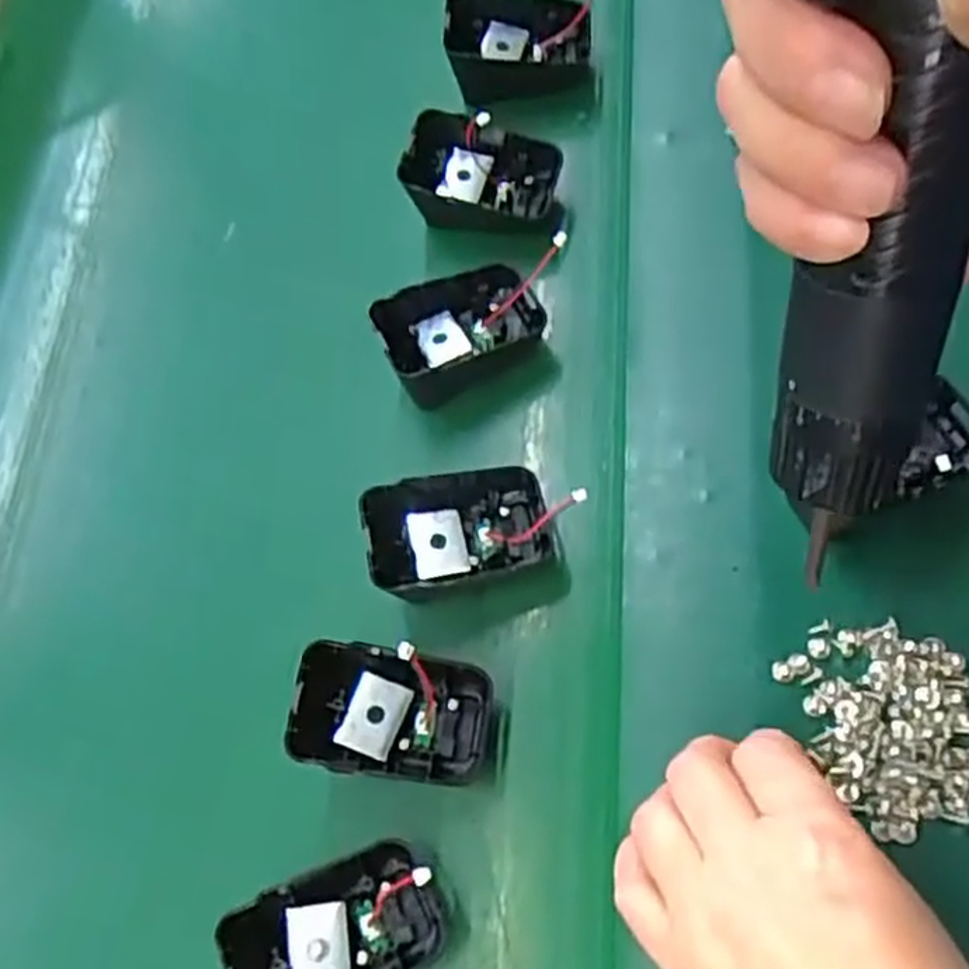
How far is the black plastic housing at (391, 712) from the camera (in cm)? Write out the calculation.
Opposite edges: (292, 699), (500, 722)
True size ≈ 7.6 cm
Size in the image = √((500 − 292)² + (722 − 699)²) = 209 px
Focal length ≈ 950 px
Depth = focal length × true size / size in the image = 950 × 7.6 / 209 = 34.5 cm
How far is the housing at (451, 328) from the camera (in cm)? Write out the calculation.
Opposite edges: (391, 368), (532, 289)
True size ≈ 6.9 cm
Size in the image = √((532 − 391)² + (368 − 289)²) = 162 px
Depth = focal length × true size / size in the image = 950 × 6.9 / 162 = 40.5 cm
